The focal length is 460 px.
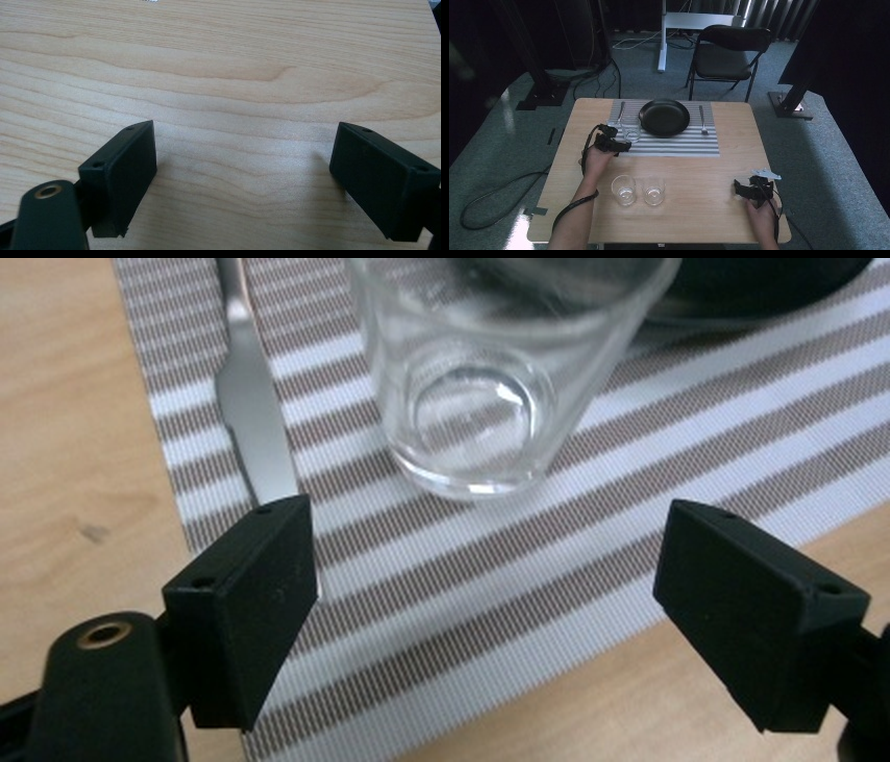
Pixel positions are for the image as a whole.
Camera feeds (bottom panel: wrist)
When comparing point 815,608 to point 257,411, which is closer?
point 815,608

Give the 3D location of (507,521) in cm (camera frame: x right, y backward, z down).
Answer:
(2.1, -15.7, 0.4)

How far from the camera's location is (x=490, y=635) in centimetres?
14.2

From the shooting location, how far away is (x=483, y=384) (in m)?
0.178

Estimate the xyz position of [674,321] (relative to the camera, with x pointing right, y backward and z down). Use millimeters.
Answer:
(86, -170, -71)

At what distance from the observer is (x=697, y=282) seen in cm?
18.5

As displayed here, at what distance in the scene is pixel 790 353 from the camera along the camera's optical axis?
7.46 inches

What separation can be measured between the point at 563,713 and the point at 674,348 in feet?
0.493

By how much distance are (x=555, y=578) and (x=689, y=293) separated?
5.06 inches

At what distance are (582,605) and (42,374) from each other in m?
0.216

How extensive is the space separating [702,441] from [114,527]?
211 mm

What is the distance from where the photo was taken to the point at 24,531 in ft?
0.489

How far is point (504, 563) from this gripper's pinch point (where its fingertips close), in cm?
4.0

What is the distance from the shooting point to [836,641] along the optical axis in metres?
0.067

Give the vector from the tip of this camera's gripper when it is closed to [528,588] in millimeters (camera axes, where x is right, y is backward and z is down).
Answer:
(17, -34, 18)

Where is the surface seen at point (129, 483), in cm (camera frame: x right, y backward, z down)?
(-11.0, -15.7, -0.9)

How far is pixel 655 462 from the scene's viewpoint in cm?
16.7

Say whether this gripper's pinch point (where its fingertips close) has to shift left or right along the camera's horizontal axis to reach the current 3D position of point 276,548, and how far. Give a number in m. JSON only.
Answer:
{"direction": "left", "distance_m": 0.039}

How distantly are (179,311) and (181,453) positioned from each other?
68mm

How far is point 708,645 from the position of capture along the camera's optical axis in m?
0.086

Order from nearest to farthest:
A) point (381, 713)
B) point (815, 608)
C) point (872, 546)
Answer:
point (815, 608) → point (381, 713) → point (872, 546)

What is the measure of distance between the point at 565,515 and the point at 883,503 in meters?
0.118

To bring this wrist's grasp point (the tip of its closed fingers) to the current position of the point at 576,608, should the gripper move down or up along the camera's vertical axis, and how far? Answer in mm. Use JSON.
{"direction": "down", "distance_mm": 24}

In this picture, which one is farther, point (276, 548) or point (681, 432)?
point (681, 432)

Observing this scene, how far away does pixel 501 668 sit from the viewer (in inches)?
5.43

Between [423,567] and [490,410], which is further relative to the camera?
[490,410]

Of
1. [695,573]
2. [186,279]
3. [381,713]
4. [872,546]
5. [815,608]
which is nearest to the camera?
[815,608]
